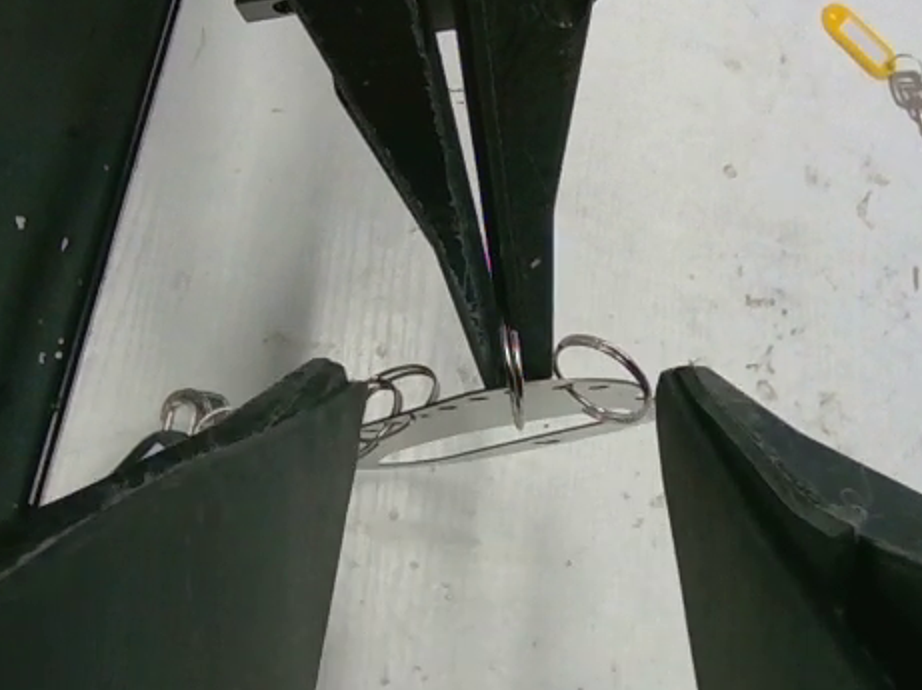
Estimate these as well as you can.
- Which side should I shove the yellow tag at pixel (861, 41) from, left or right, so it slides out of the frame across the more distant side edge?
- Right.
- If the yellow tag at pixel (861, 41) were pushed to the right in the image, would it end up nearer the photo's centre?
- No.
